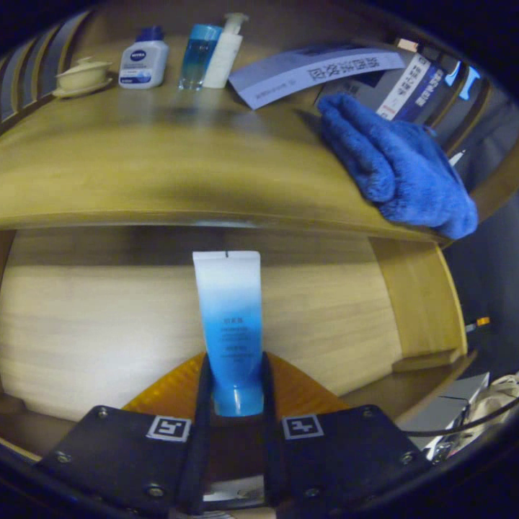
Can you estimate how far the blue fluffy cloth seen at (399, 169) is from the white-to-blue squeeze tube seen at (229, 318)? That's roughly 6.7 in.
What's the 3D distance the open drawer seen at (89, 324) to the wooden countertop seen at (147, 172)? The distance is about 5.9 in.
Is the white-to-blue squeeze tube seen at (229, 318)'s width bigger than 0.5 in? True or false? True
